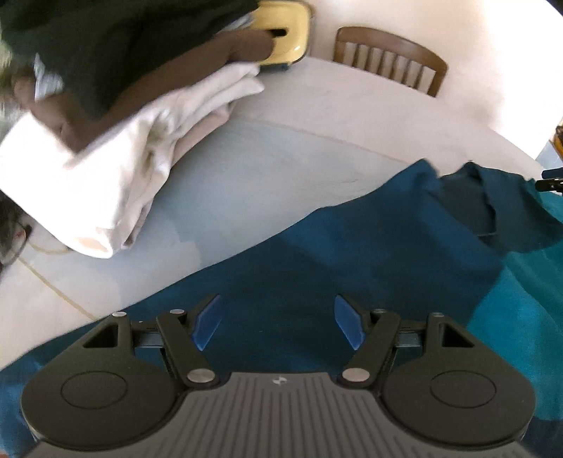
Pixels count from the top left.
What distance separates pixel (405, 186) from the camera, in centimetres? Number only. 23.9
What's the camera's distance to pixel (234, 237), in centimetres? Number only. 21.4
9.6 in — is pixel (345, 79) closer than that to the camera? Nope
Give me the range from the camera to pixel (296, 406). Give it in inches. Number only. 1.9
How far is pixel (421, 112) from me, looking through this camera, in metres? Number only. 0.374
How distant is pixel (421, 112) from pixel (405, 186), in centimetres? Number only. 24.3
